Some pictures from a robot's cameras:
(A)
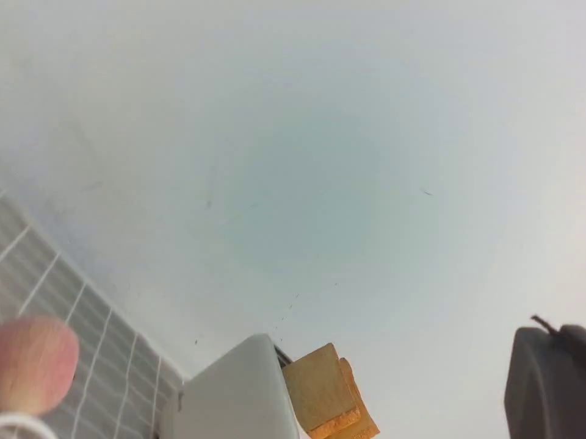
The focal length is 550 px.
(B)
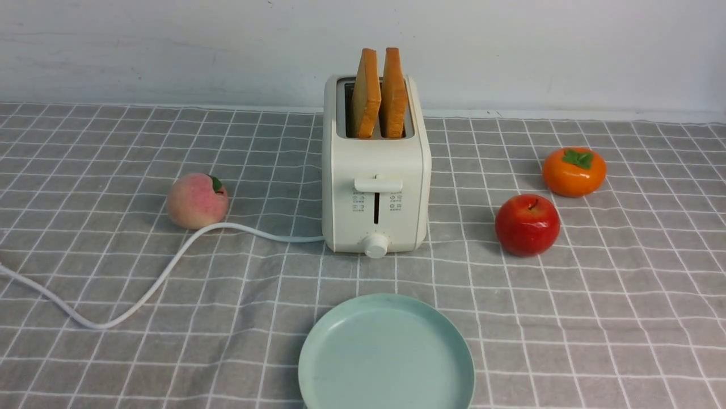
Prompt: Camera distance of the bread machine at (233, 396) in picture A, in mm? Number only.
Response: 569

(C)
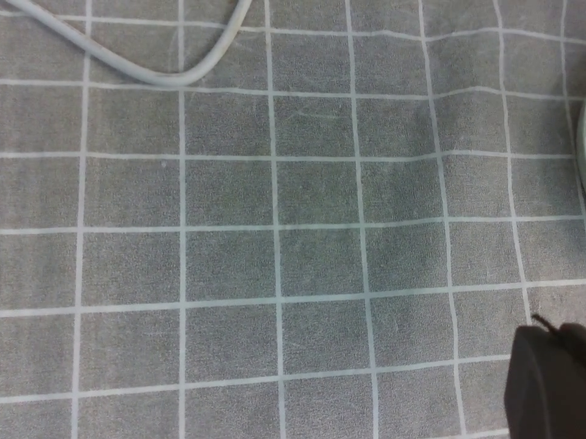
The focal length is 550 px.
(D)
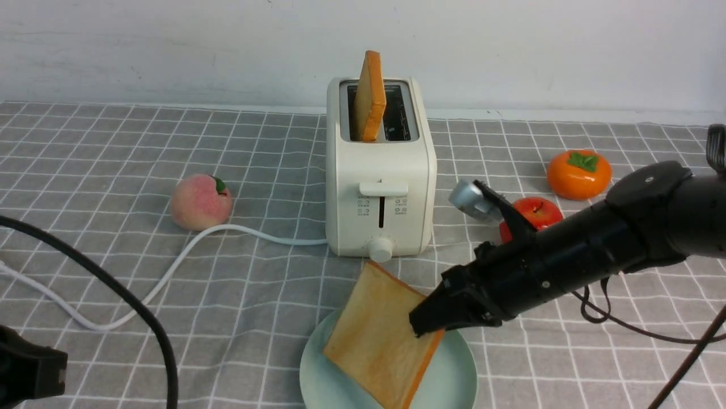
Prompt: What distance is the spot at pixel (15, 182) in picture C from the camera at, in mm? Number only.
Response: 276

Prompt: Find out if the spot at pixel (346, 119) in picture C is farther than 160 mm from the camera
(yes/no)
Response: yes

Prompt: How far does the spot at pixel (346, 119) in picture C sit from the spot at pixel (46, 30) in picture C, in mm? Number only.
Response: 163

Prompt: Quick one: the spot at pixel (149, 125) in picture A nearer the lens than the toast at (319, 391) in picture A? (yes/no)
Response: no

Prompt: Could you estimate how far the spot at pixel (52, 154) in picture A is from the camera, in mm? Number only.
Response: 729

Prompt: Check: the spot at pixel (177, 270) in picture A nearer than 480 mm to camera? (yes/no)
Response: no

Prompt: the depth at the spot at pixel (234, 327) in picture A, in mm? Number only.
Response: 836

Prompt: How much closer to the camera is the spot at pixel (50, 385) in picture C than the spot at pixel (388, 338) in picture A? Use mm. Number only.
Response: 611

